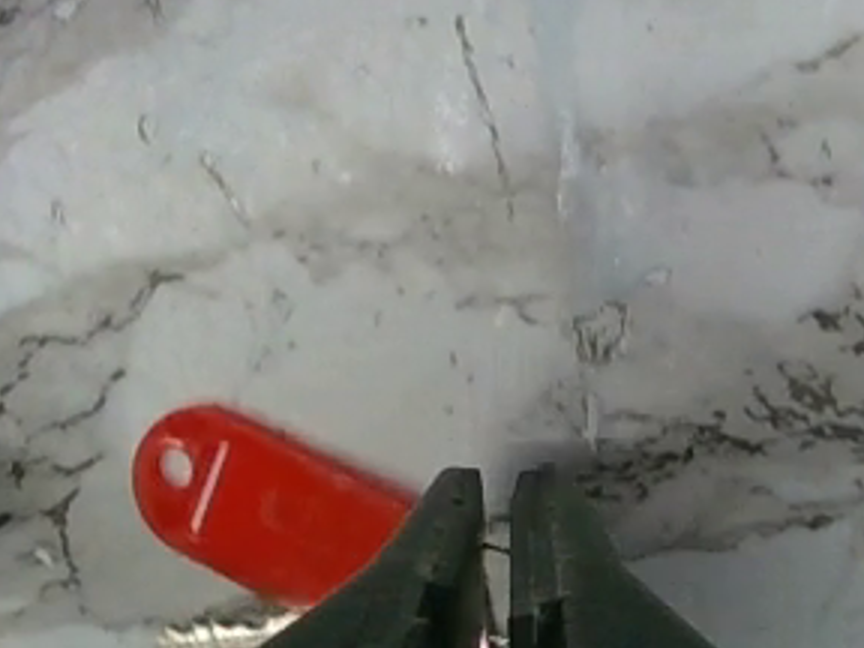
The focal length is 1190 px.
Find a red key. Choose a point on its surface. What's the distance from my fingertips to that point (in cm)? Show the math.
Where the fingertips would meet: pixel (500, 493), depth ≈ 14.9 cm
Red key: pixel (253, 505), depth ≈ 16.5 cm
Forward = object depth - fingertip depth = 16.5 - 14.9 = 1.6 cm
Right of the fingertips ≈ -3.5 cm
Down from the fingertips ≈ 0.4 cm
Straight-line distance = √(forward² + right² + down²) = √(1.6² + (-3.5)² + 0.4²) = 3.9 cm
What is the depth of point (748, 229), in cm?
15.0
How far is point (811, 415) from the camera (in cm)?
15.1
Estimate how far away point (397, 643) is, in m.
0.090
